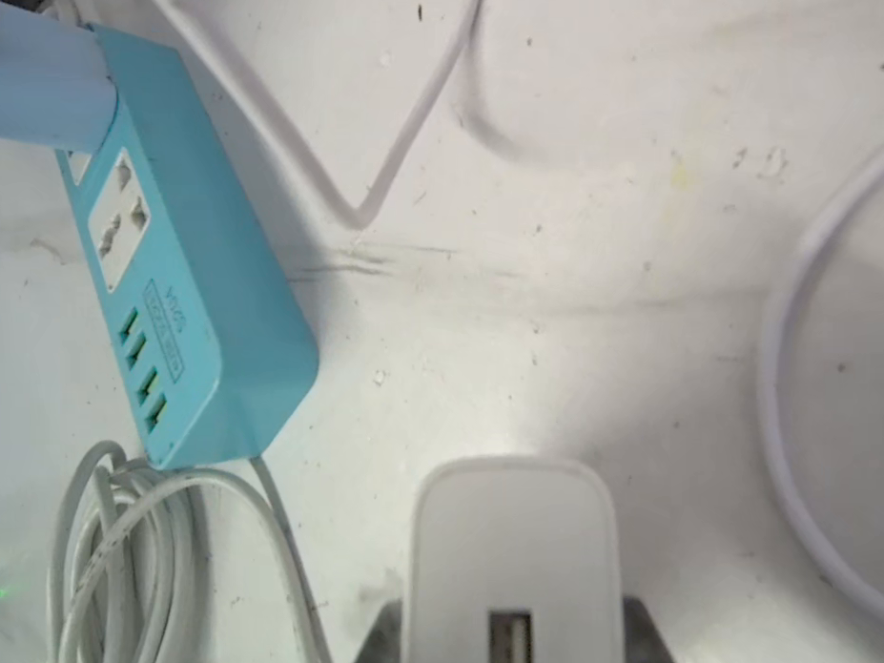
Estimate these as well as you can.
From end to end, how long is the adapter at x=203, y=318, in cm?
=> 15.2cm.
Is the adapter at x=203, y=318 more than 2cm wide, edge to edge? Reply YES or NO.
=> YES.
Camera distance of the adapter at x=203, y=318, in cm?
=> 17.9cm.
